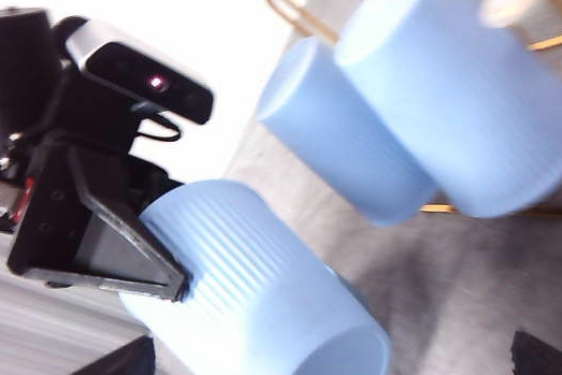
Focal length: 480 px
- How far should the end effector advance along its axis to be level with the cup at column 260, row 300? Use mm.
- Looks like 85mm.
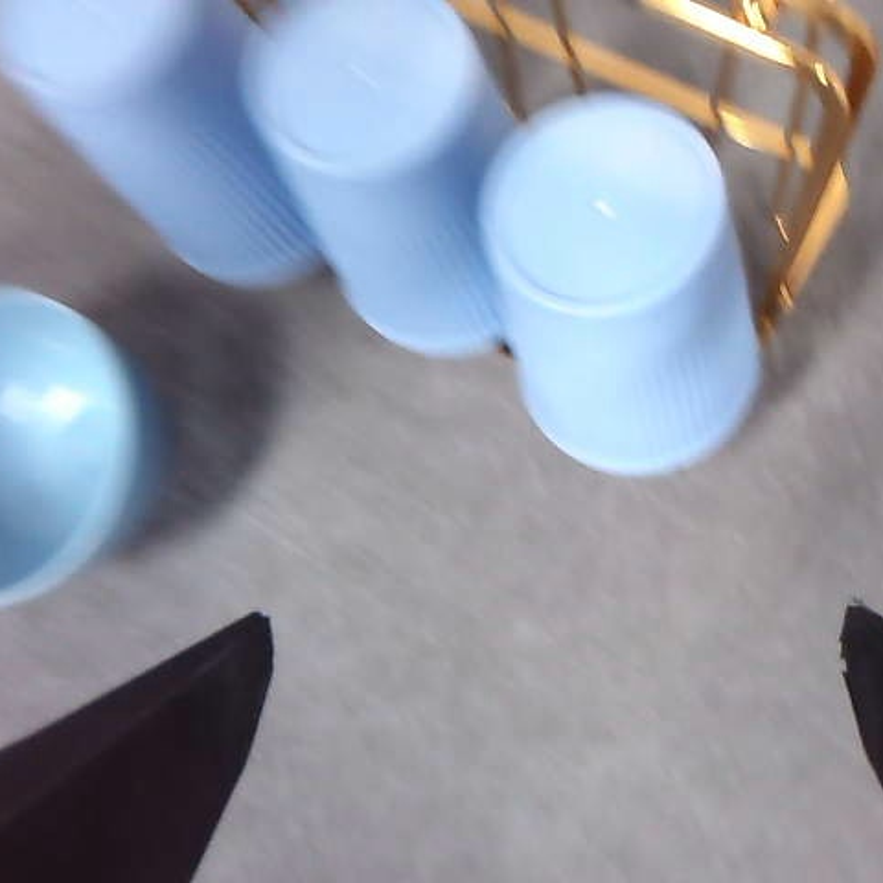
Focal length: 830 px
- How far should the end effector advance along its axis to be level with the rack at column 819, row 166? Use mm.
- Looks like 101mm.
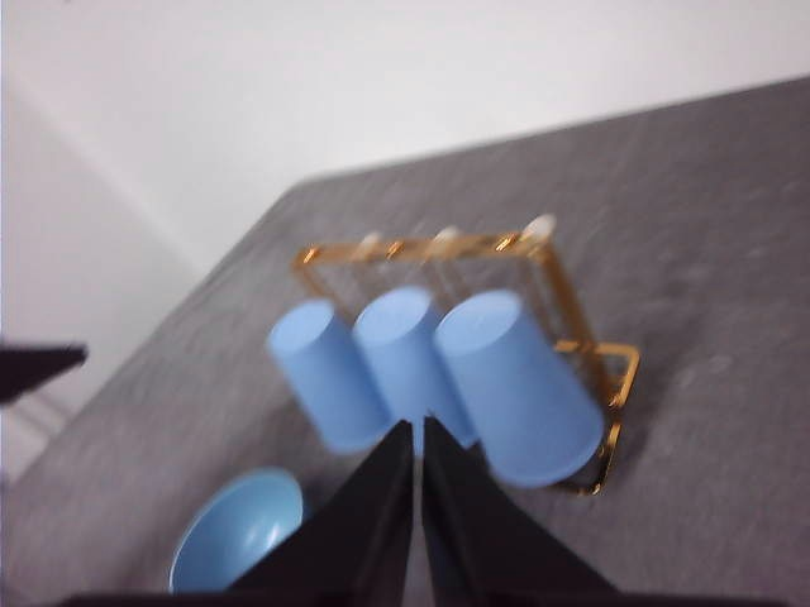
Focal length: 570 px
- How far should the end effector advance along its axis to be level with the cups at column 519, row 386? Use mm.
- Looks like 187mm.
